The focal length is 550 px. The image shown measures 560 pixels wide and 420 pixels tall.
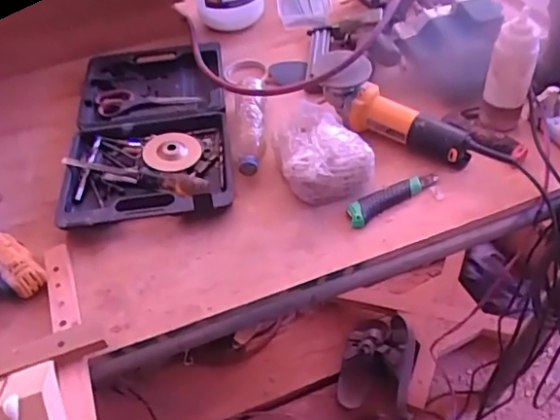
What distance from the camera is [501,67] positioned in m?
0.926

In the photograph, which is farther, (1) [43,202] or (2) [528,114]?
(2) [528,114]

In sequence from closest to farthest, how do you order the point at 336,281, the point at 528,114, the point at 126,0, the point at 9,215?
the point at 336,281 → the point at 9,215 → the point at 528,114 → the point at 126,0

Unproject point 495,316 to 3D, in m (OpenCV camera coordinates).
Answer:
(0.557, 0.275, 1.423)

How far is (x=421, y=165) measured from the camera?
0.889m

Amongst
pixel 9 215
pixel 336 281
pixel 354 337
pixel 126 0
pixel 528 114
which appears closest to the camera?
pixel 336 281

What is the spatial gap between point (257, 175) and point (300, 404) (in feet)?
2.481

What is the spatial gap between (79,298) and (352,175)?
427 millimetres

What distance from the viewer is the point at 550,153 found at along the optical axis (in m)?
0.903

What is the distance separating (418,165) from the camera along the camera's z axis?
89.3 centimetres

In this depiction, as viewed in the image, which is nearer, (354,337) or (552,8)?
(552,8)

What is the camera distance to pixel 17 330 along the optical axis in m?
0.720

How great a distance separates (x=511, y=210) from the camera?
2.785 feet

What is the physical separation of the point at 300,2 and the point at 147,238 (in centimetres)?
62.7

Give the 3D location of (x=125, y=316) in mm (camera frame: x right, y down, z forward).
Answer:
(-207, 143, 740)

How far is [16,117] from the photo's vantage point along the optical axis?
3.370 feet

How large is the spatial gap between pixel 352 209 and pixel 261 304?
0.649 ft

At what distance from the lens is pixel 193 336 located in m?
0.750

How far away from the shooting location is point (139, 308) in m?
0.742

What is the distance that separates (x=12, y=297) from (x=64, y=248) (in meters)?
0.096

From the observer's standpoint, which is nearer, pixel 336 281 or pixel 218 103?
pixel 336 281

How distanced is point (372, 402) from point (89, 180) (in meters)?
0.899

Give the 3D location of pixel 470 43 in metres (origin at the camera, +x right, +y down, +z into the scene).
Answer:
(0.360, -0.316, 1.041)
